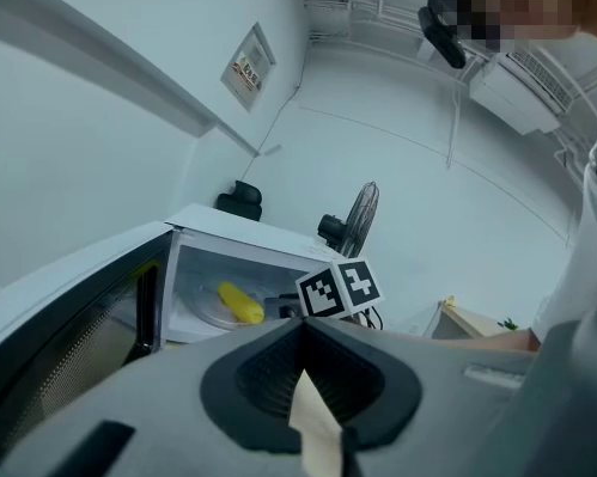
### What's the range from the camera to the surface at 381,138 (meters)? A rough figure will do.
1.49 m.

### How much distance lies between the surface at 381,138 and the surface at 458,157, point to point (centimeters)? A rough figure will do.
85 cm.

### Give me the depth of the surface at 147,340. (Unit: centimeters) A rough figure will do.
22 cm.

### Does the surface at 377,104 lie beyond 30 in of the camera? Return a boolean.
True

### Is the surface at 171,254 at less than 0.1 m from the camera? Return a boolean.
False

